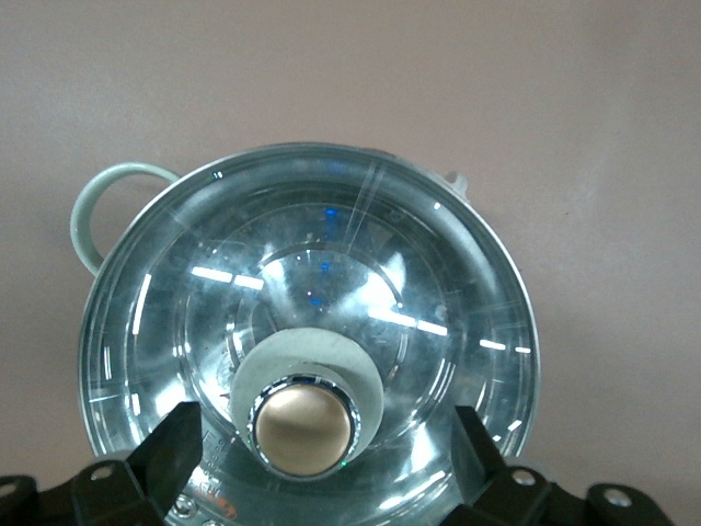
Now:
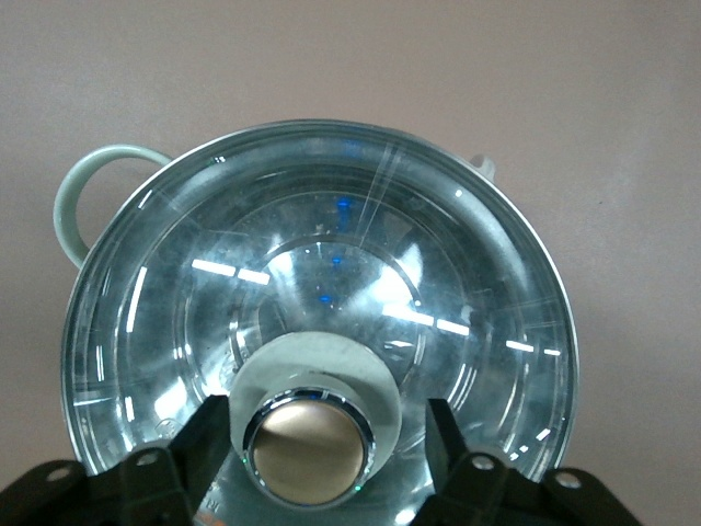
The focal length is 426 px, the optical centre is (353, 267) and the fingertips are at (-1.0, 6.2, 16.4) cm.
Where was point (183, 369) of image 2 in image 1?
[183, 367]
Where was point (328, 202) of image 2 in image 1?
[317, 213]
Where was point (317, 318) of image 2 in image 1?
[309, 316]
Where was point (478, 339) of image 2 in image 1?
[454, 337]
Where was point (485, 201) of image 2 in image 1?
[457, 214]
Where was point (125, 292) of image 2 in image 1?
[134, 297]
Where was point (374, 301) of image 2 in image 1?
[360, 304]
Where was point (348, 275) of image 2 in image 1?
[337, 280]
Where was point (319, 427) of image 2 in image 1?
[313, 408]
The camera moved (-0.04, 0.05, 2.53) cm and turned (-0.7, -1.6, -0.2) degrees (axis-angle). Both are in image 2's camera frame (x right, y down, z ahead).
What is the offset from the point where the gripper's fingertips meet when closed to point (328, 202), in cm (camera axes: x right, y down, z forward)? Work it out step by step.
Match in image 1: (317, 213)
Lens distortion: small
Without the rotation = (317, 213) rotated by (0.7, 1.6, 0.2) degrees = (329, 208)
Shift in y = 208 − 202 = 6 px, too small to triangulate
Estimated depth ≈ 23.2 cm
Right of the camera = (x − centre x) × depth / focal length = (328 − 353) × 23.2 / 426 = -1.4 cm
Down from the camera = (y − centre y) × depth / focal length = (202 − 267) × 23.2 / 426 = -3.5 cm
Offset = (right, down, depth) − fingertips = (-1.4, -3.5, 23.2) − (-1.0, 6.2, 16.4) = (-0.4, -9.7, 6.8) cm
Would the fingertips close on that exact spot? no
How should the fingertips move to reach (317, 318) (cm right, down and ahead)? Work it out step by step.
Match in image 1: (309, 316)
Lens distortion: small
Without the rotation = (309, 316) rotated by (0.7, 1.6, 0.2) degrees = (321, 310)
Shift in y = 310 − 318 = -8 px, too small to triangulate
Estimated depth ≈ 26.7 cm
Right of the camera = (x − centre x) × depth / focal length = (317 − 353) × 26.7 / 426 = -2.3 cm
Down from the camera = (y − centre y) × depth / focal length = (318 − 267) × 26.7 / 426 = 3.2 cm
Offset = (right, down, depth) − fingertips = (-2.3, 3.2, 26.7) − (-1.0, 6.2, 16.4) = (-1.3, -3.0, 10.3) cm
Would the fingertips close on that exact spot? no
